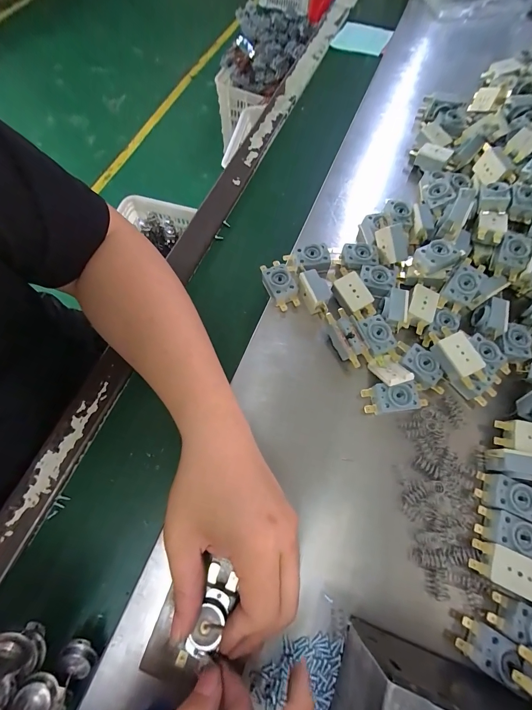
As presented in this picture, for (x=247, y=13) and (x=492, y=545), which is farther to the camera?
(x=247, y=13)

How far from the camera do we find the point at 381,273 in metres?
0.327

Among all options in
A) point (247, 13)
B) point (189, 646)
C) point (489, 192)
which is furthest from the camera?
point (247, 13)

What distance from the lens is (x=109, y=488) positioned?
28.4cm

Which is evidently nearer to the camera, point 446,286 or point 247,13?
point 446,286

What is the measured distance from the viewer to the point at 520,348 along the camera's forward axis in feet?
1.006

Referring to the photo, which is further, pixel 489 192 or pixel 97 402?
pixel 489 192

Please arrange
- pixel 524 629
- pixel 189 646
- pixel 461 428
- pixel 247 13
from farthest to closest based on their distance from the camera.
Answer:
pixel 247 13
pixel 461 428
pixel 524 629
pixel 189 646

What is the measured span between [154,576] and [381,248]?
369mm

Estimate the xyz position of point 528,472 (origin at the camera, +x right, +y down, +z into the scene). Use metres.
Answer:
(0.214, 0.096, 0.256)

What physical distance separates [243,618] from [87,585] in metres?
0.159

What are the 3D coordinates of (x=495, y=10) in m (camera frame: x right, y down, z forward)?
(0.454, -0.683, 0.622)

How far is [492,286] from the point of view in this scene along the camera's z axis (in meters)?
0.321

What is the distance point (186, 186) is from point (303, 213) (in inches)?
50.58

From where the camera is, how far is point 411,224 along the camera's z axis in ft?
1.186

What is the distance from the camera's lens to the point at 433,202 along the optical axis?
359 millimetres

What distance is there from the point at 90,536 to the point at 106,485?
41 mm

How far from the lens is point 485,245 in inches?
13.21

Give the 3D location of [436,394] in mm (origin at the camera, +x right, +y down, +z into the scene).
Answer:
(165, 39, 305)

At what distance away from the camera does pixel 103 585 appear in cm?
25.9

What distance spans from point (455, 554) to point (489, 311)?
0.734 ft

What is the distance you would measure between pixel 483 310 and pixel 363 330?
12.9 cm

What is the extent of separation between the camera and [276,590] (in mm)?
180
